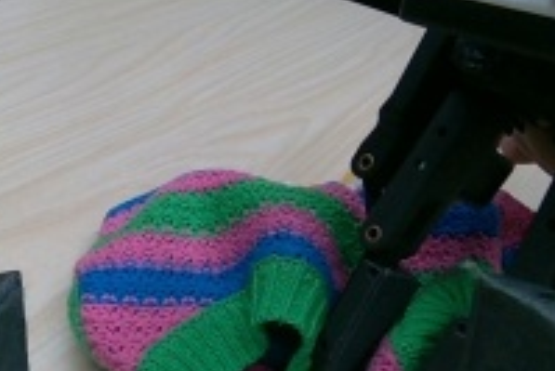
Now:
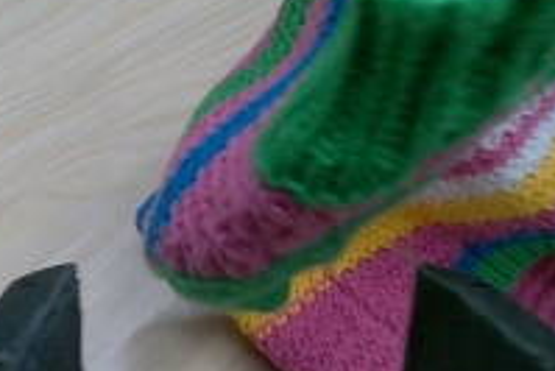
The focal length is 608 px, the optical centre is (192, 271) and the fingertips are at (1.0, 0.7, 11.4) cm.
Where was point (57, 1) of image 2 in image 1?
[150, 49]
